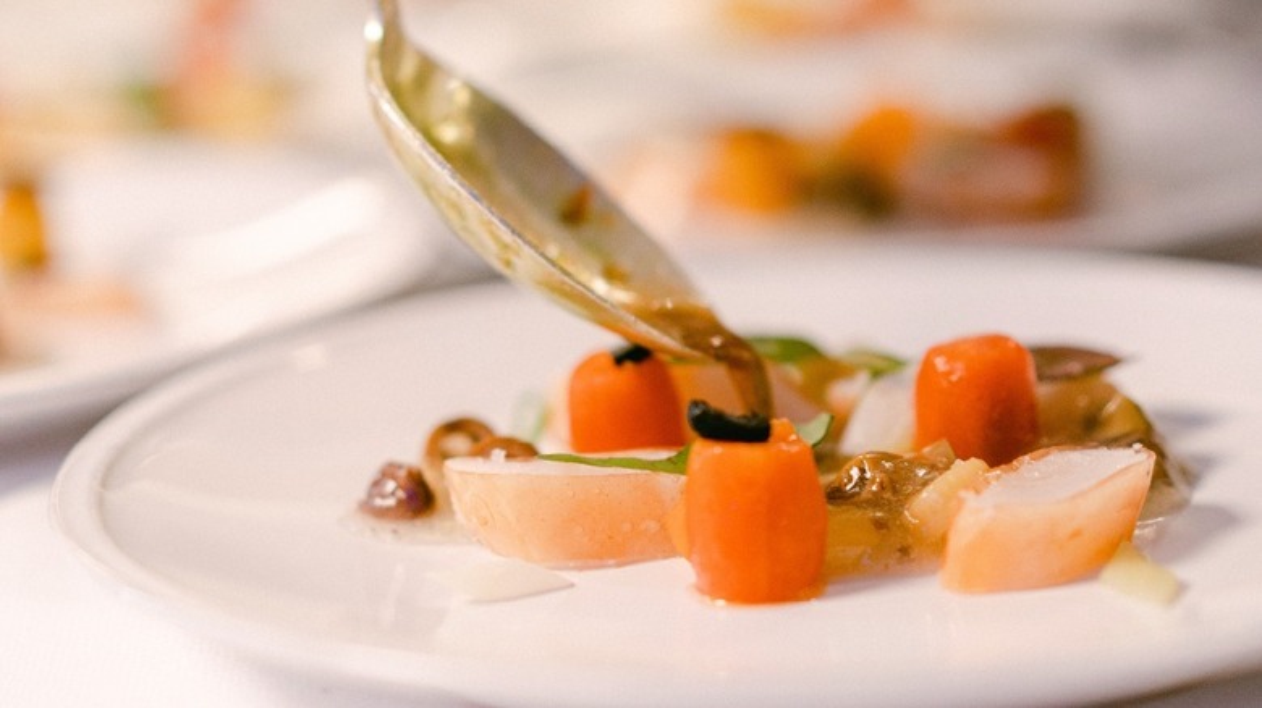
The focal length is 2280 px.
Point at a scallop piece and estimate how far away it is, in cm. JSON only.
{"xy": [563, 509], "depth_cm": 37.5}
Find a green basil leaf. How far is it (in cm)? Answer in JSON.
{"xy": [628, 463], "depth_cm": 37.9}
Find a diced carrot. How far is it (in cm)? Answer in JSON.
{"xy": [756, 519], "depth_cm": 35.4}
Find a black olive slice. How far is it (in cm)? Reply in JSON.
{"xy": [727, 424], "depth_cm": 35.6}
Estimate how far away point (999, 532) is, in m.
0.346
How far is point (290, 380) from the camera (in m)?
0.481
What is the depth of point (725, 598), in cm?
35.4
